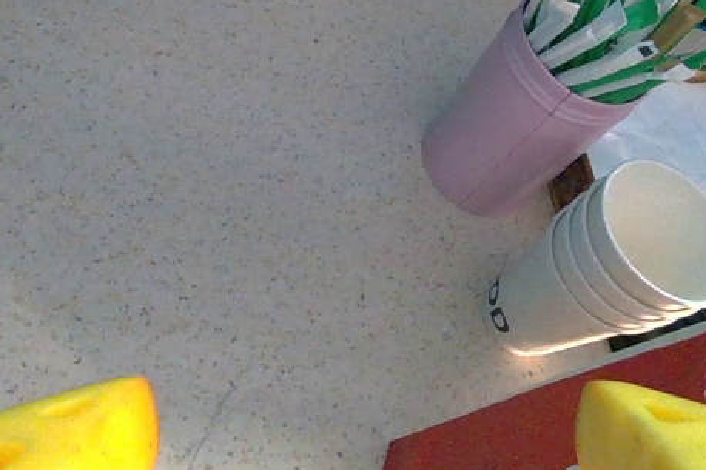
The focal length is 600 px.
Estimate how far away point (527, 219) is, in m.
0.507
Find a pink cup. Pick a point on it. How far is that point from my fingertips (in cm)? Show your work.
Where the fingertips would meet: pixel (365, 412), depth: about 9.3 cm
Pink cup: pixel (514, 127), depth: about 40.4 cm
Ahead = object depth - fingertip depth = 40.4 - 9.3 = 31.1 cm
Right of the fingertips: about 10.4 cm
Down from the fingertips: about -7.8 cm
Straight-line distance = sqrt(ahead^2 + right^2 + down^2) = sqrt(31.1^2 + 10.4^2 + (-7.8)^2) = 33.7 cm
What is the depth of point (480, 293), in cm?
45.7
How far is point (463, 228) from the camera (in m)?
0.482
